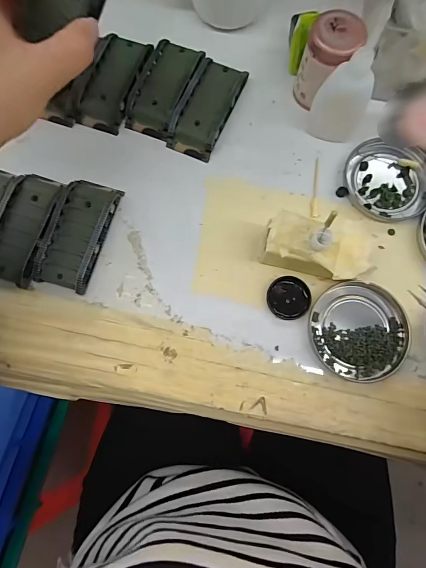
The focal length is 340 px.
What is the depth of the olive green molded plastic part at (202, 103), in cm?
32.0
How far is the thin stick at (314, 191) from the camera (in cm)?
31.0
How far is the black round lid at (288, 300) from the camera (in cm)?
28.7
